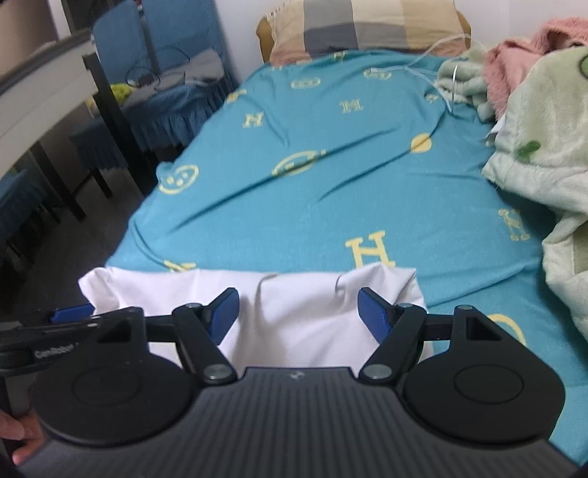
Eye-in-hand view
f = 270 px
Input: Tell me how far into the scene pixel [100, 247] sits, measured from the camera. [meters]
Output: 0.992
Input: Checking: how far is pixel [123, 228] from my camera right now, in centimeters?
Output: 104.3
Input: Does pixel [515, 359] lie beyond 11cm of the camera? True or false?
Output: False.
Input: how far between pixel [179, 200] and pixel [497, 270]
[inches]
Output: 16.0
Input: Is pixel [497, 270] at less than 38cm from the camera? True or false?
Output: True.
